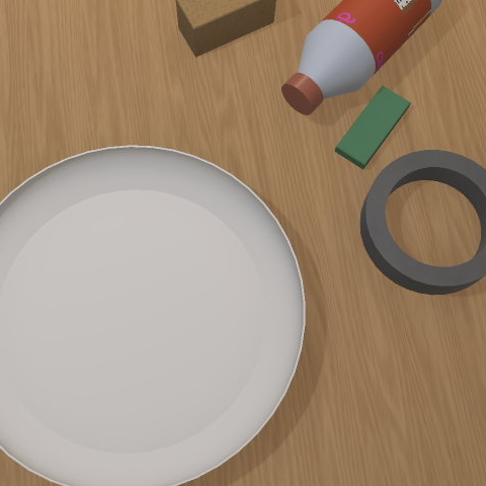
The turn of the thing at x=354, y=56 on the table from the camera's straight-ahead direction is 38°.
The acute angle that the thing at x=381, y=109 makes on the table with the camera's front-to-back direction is 32°.
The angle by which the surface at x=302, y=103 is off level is 90°.
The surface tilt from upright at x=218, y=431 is 65°.
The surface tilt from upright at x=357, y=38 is 72°.
